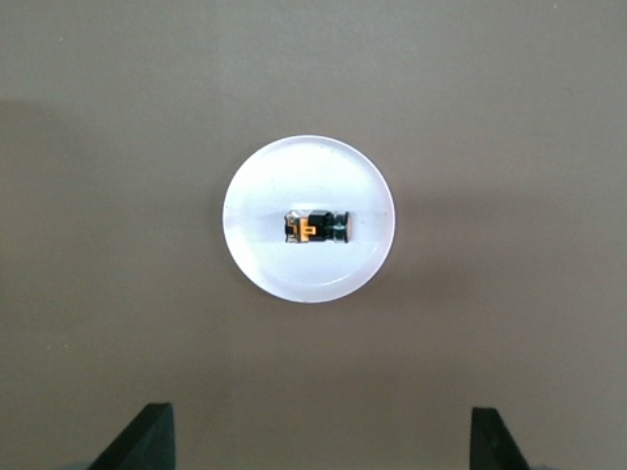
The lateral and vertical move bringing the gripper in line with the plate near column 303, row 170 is 4.8 cm to the left and 8.4 cm up.
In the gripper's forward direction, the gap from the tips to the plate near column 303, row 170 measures 40.0 cm.
